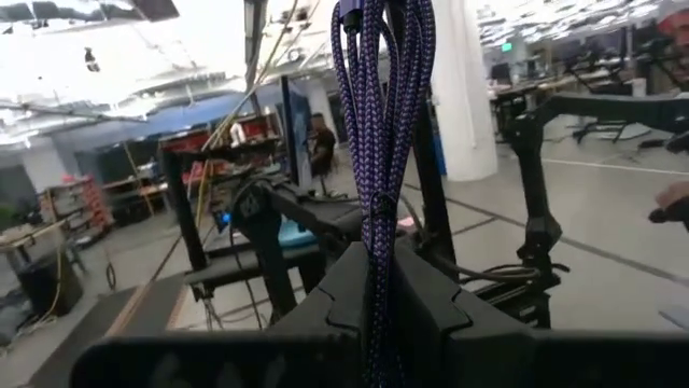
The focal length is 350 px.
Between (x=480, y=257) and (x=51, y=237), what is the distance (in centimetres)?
468.5

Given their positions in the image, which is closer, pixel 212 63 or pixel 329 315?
pixel 329 315

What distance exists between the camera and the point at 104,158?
501.8cm

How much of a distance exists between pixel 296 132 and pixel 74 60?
510.8cm

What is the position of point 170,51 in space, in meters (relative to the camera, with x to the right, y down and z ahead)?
(-2.488, -2.054, 4.858)

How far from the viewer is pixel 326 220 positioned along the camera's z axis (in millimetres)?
445

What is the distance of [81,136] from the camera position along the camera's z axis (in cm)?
481.3

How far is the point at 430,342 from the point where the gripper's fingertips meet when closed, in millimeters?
41

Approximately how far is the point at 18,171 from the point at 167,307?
320.5cm

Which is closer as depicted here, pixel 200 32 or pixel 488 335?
pixel 488 335

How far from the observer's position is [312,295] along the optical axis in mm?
69

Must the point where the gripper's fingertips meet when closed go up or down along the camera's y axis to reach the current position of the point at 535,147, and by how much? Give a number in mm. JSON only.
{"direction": "up", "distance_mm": 128}

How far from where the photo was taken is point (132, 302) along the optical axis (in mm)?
3387

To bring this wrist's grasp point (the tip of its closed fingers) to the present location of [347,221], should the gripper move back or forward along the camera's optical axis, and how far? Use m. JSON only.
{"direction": "forward", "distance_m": 0.323}

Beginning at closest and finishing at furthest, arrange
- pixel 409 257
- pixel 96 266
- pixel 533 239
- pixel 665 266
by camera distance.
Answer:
pixel 409 257
pixel 533 239
pixel 665 266
pixel 96 266

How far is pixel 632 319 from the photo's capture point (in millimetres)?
1816

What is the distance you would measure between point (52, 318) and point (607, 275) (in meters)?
4.844

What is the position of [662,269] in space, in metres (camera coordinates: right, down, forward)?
(1.947, 0.448, 2.131)

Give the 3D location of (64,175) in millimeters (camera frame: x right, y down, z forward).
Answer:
(-3931, -308, 4777)

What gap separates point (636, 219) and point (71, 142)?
6.548m

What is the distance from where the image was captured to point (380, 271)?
0.312ft

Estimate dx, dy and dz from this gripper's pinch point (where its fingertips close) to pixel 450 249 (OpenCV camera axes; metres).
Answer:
(0.209, 0.092, 0.631)

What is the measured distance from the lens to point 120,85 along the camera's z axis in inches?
190.01

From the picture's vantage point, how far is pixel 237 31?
4.569m

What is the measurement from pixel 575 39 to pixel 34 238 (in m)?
6.851

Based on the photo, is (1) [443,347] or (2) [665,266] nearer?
(1) [443,347]

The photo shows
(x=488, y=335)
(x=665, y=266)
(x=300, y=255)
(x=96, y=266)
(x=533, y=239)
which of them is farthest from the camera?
(x=96, y=266)
